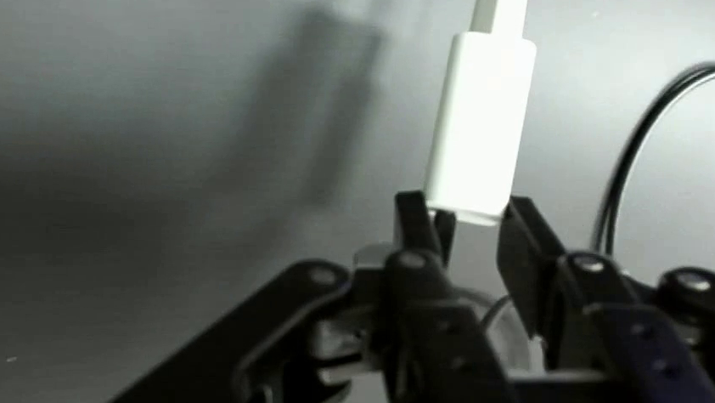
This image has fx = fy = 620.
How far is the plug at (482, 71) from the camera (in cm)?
17.3
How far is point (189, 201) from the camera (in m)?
0.210
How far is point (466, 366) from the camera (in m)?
0.089
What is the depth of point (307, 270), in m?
0.120
